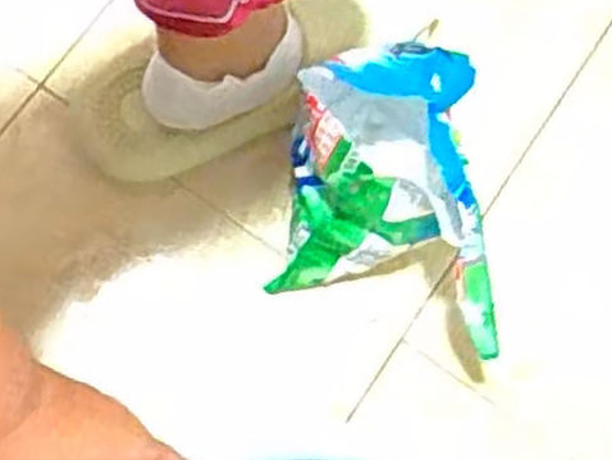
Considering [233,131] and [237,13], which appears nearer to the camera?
[237,13]

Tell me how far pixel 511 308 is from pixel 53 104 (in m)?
0.36

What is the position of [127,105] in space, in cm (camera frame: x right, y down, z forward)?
(-12.7, -8.8, 70.2)

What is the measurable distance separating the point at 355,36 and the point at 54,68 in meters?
0.22

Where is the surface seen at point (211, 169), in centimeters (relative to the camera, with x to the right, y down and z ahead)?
(-6.7, -4.3, 69.8)

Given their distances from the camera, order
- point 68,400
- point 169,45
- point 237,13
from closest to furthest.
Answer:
point 68,400 → point 237,13 → point 169,45

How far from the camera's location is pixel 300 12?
0.65 m

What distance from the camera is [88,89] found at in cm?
70.4

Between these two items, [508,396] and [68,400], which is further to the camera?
[508,396]

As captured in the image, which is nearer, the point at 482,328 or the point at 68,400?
the point at 68,400

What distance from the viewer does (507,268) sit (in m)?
0.70

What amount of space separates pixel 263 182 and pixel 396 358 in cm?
15.5

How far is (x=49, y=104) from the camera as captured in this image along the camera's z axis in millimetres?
704

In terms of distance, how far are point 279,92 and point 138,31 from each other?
0.391ft

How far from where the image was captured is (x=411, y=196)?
0.62m

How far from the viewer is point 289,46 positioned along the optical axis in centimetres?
64.2

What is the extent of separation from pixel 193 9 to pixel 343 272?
247 millimetres

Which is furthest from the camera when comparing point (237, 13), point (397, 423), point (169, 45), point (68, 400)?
point (397, 423)

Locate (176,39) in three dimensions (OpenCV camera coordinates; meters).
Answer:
(-0.079, -0.116, 0.601)

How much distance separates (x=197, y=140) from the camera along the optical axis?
69.3 cm

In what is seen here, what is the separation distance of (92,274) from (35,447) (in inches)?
10.80

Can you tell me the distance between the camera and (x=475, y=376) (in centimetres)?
69.2

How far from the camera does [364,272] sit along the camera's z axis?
2.235 feet
